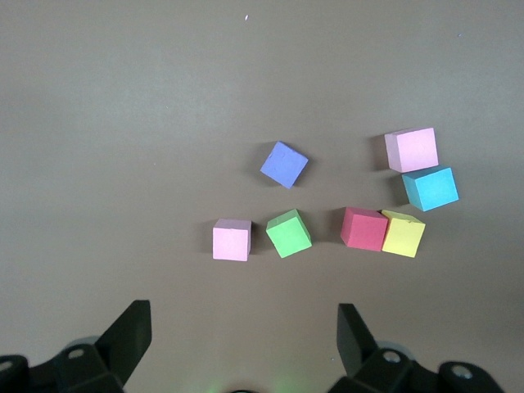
the pink block seen at 412,147 width (cm) = 7.8
the pale pink foam cube seen at 232,233 width (cm) = 6.6
the blue block seen at 430,187 z-depth (cm) = 52.7
